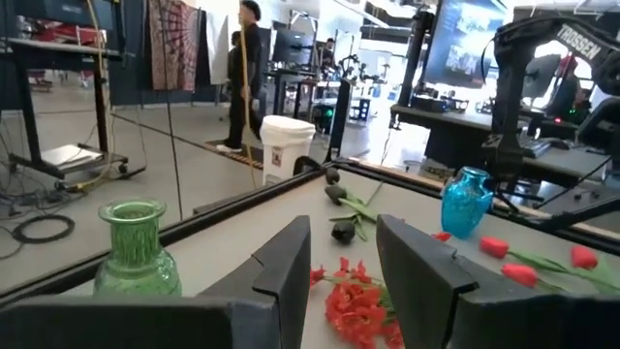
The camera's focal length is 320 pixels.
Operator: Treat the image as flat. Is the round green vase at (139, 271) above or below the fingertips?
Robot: below
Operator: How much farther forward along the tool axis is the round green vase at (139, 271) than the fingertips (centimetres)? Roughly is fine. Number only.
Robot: 12
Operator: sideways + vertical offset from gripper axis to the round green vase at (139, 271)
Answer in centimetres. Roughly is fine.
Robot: left by 15 and down by 10
